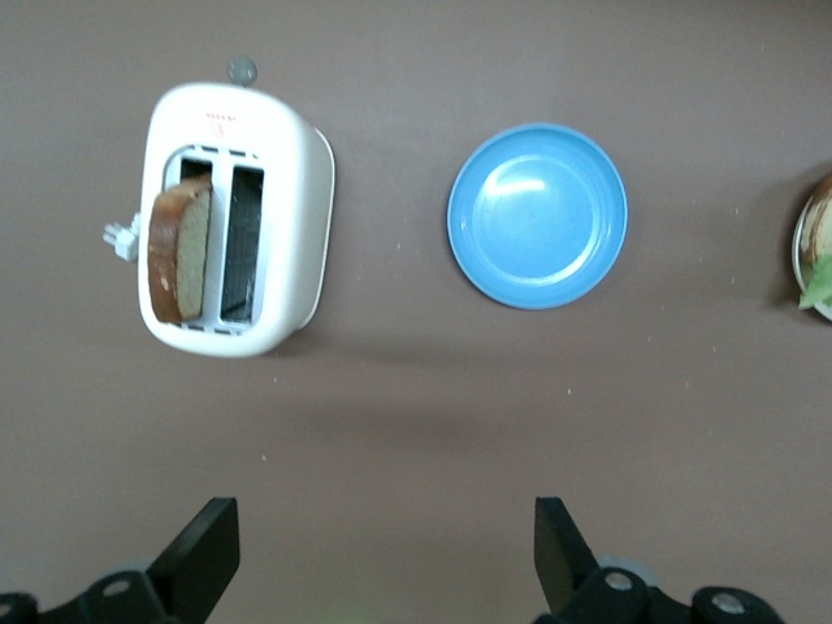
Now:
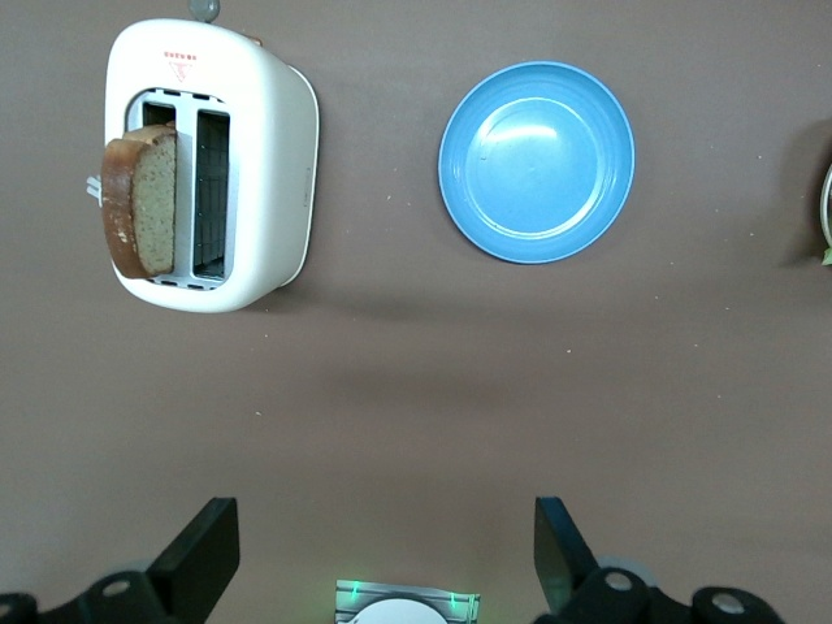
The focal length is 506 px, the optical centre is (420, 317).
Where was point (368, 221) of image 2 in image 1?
[378, 268]
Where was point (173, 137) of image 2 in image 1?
[209, 190]
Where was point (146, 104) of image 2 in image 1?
[184, 160]
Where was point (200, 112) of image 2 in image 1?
[236, 167]
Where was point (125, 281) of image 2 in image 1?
[155, 327]
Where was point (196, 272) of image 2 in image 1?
[223, 317]
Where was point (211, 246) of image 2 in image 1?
[233, 292]
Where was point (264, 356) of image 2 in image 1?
[272, 400]
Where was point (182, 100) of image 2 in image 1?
[219, 156]
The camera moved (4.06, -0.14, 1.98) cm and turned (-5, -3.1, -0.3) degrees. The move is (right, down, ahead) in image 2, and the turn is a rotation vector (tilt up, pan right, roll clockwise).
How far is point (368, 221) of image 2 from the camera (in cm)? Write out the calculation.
Same point in image 1: (378, 268)
Lens distortion: small
With the camera's turn undone = (378, 268) rotated by (5, 3.1, 0.3) degrees = (406, 223)
Parallax in x = 406 - 368 = 38 px
Pixels from centre = 406 - 420 = -14 px
Depth = (focal length * move right - pixels from centre * move ahead) / parallax = (506 * 4.06 - (-14) * 1.98) / 38 = (2054.36 - (-27.72)) / 38 = 2082.08 / 38 = 54.8 cm
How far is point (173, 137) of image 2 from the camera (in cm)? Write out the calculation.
Same point in image 1: (209, 190)
Lens distortion: small
With the camera's turn undone = (209, 190) rotated by (5, 3.1, 0.3) degrees = (236, 144)
Parallax in x = 236 - 173 = 63 px
Pixels from centre = 236 - 420 = -184 px
Depth = (focal length * move right - pixels from centre * move ahead) / parallax = (506 * 4.06 - (-184) * 1.98) / 63 = (2054.36 - (-364.32)) / 63 = 2418.68 / 63 = 38.4 cm
